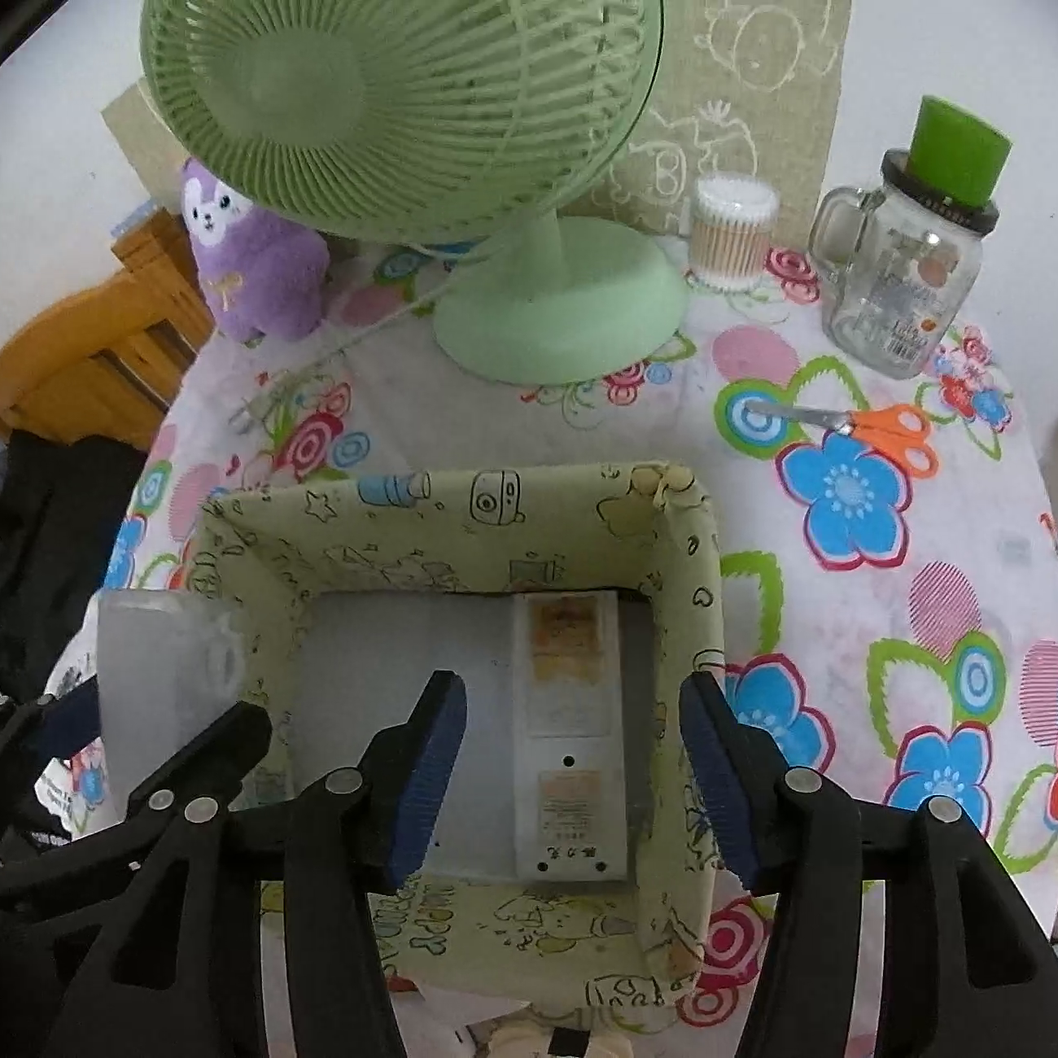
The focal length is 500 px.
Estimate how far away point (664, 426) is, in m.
0.269
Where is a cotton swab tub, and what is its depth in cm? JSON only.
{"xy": [730, 233], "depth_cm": 26.1}
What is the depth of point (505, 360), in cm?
28.8
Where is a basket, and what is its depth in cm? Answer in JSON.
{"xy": [453, 505], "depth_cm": 15.8}
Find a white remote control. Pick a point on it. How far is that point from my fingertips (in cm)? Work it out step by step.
Where the fingertips would meet: pixel (575, 694), depth ≈ 12.9 cm
White remote control: pixel (571, 733), depth ≈ 18.8 cm
Forward = object depth - fingertip depth = 18.8 - 12.9 = 5.9 cm
Right of the fingertips ≈ -0.1 cm
Down from the fingertips ≈ 3.3 cm
Distance = √(forward² + right² + down²) = √(5.9² + (-0.1)² + 3.3²) = 6.8 cm
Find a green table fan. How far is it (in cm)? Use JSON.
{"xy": [494, 204], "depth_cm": 15.9}
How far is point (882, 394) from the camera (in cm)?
26.5
